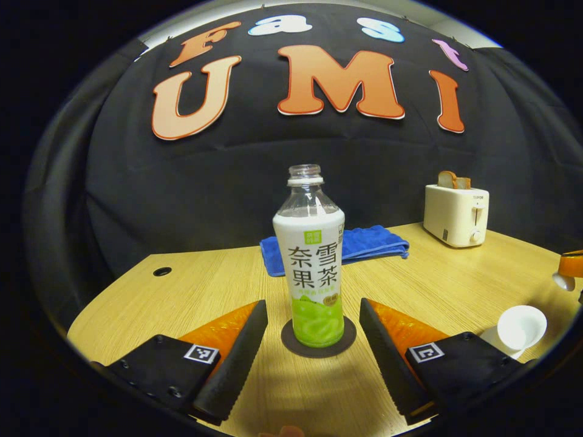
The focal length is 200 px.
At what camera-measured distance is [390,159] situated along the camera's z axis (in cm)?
50.9

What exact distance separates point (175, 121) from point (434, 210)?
83.2cm

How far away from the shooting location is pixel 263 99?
16.72 inches

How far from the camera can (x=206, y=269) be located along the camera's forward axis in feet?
1.465

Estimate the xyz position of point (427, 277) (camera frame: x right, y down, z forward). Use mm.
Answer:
(268, 134, 299)

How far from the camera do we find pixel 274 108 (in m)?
0.438

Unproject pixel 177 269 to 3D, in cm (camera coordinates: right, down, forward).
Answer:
(-31.9, 15.5, 45.4)

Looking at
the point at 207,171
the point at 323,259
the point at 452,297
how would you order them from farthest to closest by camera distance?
the point at 207,171, the point at 452,297, the point at 323,259

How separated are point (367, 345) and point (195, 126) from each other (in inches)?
25.98

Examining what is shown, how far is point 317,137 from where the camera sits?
0.476m

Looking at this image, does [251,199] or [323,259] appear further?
[251,199]

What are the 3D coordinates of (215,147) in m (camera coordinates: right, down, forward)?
(-0.211, -0.220, 0.472)

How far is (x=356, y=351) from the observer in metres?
0.178

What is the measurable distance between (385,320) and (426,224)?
1.875 ft

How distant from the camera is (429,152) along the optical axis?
50.0 cm

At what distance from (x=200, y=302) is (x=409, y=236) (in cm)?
58.3

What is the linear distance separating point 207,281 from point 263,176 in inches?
13.20

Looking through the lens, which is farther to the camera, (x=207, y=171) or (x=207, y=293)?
(x=207, y=171)

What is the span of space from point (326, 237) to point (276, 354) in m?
0.194

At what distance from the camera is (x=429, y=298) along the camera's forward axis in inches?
9.43

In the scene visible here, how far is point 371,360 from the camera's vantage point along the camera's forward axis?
15.6 centimetres

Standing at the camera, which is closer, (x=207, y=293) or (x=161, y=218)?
(x=207, y=293)

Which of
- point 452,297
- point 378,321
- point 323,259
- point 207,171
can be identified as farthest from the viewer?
point 207,171
